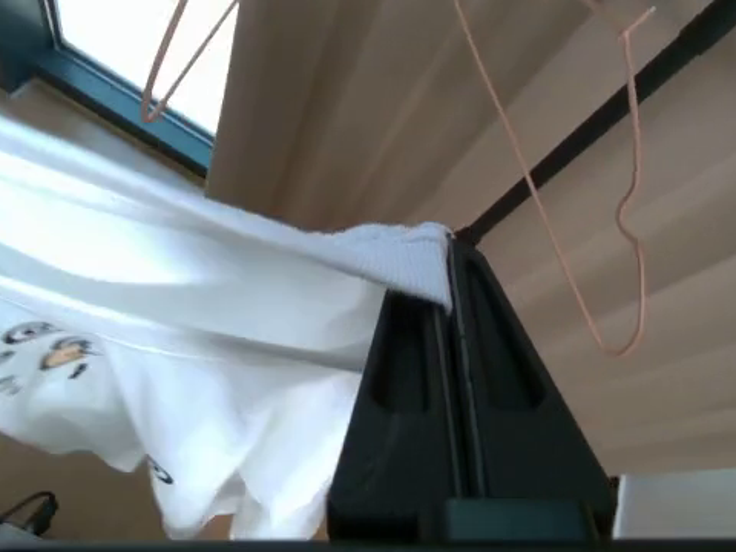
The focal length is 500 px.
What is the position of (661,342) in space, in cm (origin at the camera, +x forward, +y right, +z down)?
(91.3, 56.8, 12.8)

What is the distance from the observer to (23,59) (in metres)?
1.32

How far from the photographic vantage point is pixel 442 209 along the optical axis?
88.5 cm

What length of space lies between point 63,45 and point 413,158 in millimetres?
1114

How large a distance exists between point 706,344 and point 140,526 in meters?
1.21

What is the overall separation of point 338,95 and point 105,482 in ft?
3.12

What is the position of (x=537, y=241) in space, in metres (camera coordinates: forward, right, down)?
(0.859, 0.302, -0.062)

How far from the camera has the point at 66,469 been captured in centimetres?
108.1

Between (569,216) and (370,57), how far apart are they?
1.291 feet

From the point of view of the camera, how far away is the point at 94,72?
1.37 metres

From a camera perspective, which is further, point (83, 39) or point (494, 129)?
point (83, 39)

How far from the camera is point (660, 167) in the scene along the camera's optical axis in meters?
0.63

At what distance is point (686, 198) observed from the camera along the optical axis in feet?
2.14

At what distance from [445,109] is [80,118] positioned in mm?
1091

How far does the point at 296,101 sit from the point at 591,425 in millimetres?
1095

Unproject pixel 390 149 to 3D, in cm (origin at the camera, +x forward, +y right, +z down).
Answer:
(84.4, 4.0, -21.6)

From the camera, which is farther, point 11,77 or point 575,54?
point 11,77

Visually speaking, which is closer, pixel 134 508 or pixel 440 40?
pixel 440 40

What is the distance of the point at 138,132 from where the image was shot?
137.5 centimetres

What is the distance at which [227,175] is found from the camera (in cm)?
108.1

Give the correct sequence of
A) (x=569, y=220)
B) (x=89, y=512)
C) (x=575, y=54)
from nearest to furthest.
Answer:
(x=575, y=54) → (x=569, y=220) → (x=89, y=512)

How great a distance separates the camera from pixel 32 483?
3.446 feet

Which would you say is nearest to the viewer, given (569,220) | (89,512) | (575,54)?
(575,54)
